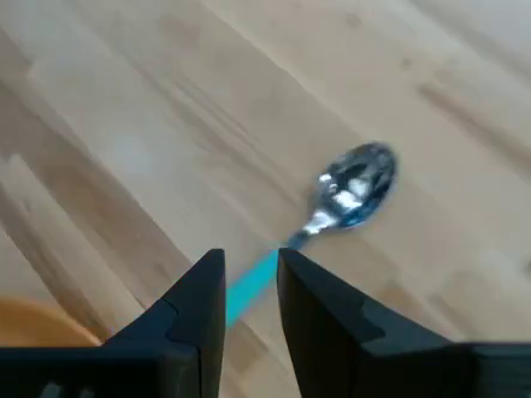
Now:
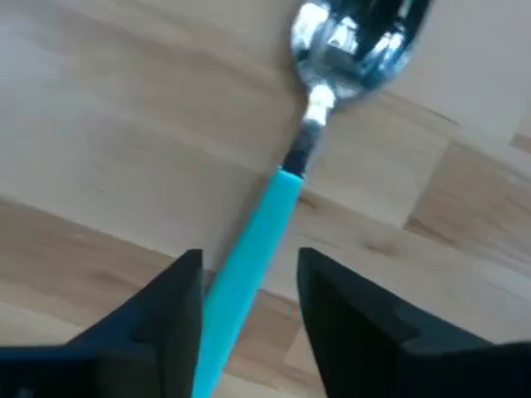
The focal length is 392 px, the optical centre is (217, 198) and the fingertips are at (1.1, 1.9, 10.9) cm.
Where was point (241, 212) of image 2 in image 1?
[249, 263]
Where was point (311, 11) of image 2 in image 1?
[326, 178]
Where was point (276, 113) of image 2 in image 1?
[292, 219]
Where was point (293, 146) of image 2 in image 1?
[293, 238]
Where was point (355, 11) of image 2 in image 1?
[354, 186]
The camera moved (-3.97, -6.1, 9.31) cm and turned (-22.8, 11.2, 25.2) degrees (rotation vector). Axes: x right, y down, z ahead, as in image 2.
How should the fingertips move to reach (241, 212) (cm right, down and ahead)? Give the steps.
Match in image 1: (249, 263)
Lens distortion: small
With the camera's turn undone = (249, 263) rotated by (22.8, -11.2, -25.2) degrees = (164, 106)
Parallax in y = 106 - 212 = -106 px
Pixels from centre = 106 - 198 = -92 px
Depth = (focal length × move down - pixels from centre × move ahead) / parallax = (392 × (-6.1) - (-92) × 9.31) / (-106) = (-2391.2 - (-856.52)) / (-106) = -1534.68 / (-106) = 14.5 cm
Right of the camera = (x - centre x) × depth / focal length = (241 - 217) × 14.5 / 392 = 0.9 cm
Down from the camera = (y - centre y) × depth / focal length = (212 - 198) × 14.5 / 392 = 0.5 cm
Offset = (right, down, depth) - fingertips = (0.9, 0.5, 14.5) - (1.1, 1.9, 10.9) = (-0.2, -1.4, 3.6) cm
Would the fingertips close on that exact spot? no
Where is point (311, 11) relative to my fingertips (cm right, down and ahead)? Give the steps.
Match in image 1: (326, 178)
Lens distortion: small
With the camera's turn undone = (326, 178) rotated by (22.8, -11.2, -25.2) degrees = (200, -16)
Parallax in x = 200 - 311 = -111 px
Pixels from centre = 200 - 217 = -17 px
Depth = (focal length × move right - pixels from centre × move ahead) / parallax = (392 × (-3.97) - (-17) × 9.31) / (-111) = (-1556.24 - (-158.27)) / (-111) = -1397.97 / (-111) = 12.6 cm
Right of the camera = (x - centre x) × depth / focal length = (311 - 217) × 12.6 / 392 = 3.0 cm
Down from the camera = (y - centre y) × depth / focal length = (11 - 198) × 12.6 / 392 = -6.0 cm
Offset = (right, down, depth) - fingertips = (3.0, -6.0, 12.6) - (1.1, 1.9, 10.9) = (1.9, -7.9, 1.7) cm
Would the fingertips close on that exact spot? no
